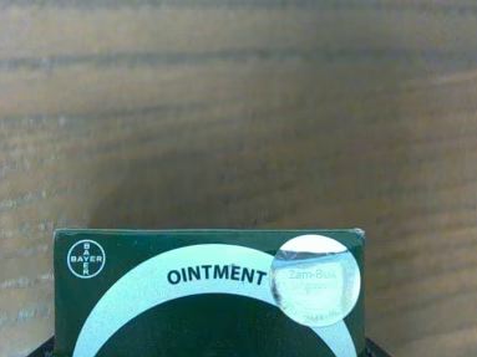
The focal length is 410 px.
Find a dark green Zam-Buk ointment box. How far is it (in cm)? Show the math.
Location: (209, 348)
Edge pixels: (55, 338), (364, 339)
Span in pixels = √((364 - 55)² + (339 - 338)²) = 309 px
True span ≈ 5.8 cm
Depth = focal length · true span / span in pixels = 410 · 5.8 / 309 = 7.7 cm
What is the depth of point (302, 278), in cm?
7.7
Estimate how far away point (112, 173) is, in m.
0.105
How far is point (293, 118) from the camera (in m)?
0.107
